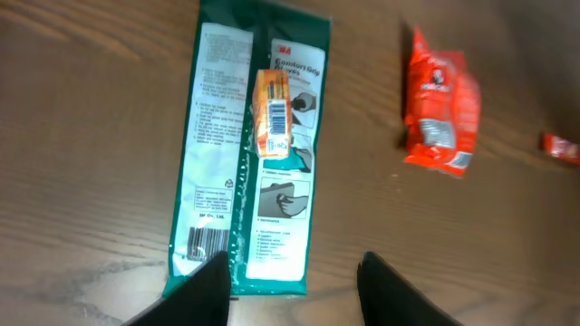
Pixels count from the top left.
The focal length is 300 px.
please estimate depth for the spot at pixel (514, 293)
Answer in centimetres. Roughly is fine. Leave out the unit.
39

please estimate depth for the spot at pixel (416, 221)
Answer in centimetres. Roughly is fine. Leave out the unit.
35

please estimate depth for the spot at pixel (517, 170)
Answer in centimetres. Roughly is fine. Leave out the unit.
40

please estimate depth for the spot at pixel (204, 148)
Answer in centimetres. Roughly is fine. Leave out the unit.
28

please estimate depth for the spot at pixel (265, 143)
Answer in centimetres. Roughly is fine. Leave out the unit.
24

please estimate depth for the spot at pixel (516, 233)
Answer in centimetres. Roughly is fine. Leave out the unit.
39

